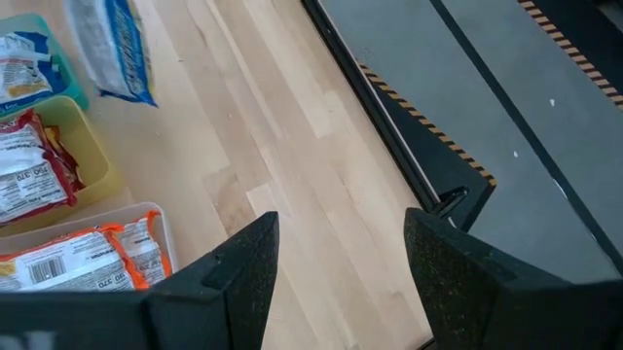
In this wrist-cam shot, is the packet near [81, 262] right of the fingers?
no
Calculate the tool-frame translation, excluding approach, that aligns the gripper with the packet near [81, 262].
left by 253 mm, down by 148 mm
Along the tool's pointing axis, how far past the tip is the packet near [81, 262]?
178 mm
